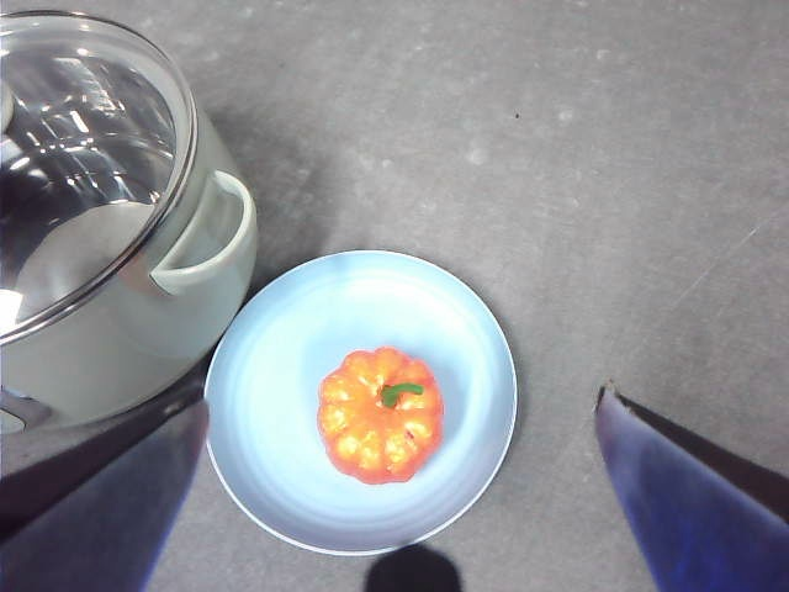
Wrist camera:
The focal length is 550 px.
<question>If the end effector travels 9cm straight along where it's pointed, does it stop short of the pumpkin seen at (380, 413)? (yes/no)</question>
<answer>Yes.</answer>
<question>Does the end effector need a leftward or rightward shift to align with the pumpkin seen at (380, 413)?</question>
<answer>left</answer>
